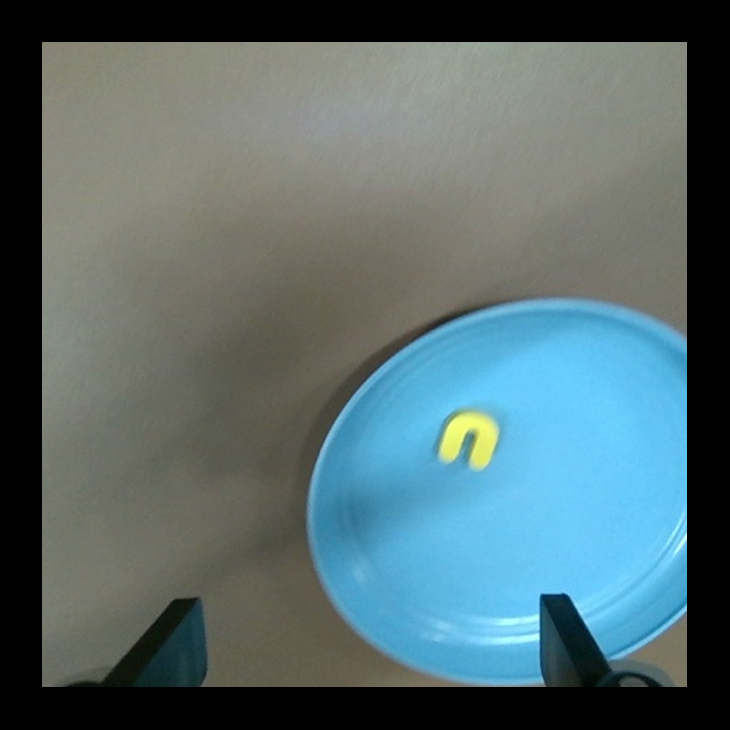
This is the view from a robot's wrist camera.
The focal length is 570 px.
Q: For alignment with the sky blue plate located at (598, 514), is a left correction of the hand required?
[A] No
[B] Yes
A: [A]
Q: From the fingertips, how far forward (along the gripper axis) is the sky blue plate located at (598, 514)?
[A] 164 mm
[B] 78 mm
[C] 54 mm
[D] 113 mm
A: [D]
